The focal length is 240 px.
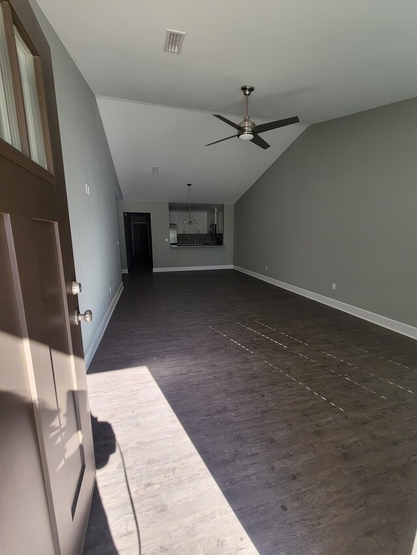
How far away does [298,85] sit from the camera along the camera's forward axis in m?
2.87

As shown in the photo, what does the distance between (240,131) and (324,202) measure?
213cm

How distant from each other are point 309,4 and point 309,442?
119 inches

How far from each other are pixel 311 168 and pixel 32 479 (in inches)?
211

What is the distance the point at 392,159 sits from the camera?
329cm

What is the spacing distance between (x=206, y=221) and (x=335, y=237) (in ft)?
25.3

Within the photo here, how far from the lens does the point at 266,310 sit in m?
4.30

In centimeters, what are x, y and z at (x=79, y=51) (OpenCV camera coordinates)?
(-123, -215, 232)

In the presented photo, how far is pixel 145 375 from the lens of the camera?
235cm

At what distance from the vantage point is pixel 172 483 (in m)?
1.35

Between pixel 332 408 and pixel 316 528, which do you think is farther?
pixel 332 408

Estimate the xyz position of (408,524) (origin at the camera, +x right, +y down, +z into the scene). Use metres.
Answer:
(0.95, 1.18, 1.17)

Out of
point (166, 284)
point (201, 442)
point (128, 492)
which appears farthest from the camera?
point (166, 284)

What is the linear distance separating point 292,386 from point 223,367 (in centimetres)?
67

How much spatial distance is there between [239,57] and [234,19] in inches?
19.3

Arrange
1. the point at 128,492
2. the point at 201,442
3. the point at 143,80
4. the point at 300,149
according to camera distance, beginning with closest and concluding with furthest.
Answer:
the point at 128,492 → the point at 201,442 → the point at 143,80 → the point at 300,149

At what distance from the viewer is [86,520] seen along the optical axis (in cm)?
112

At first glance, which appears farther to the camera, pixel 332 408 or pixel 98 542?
pixel 332 408

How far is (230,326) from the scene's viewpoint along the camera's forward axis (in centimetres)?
357

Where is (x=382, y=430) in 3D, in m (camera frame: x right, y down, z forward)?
(1.22, 1.07, 1.72)

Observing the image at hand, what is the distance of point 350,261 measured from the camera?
3979mm

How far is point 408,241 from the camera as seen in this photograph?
3.17m

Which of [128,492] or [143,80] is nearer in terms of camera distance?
[128,492]
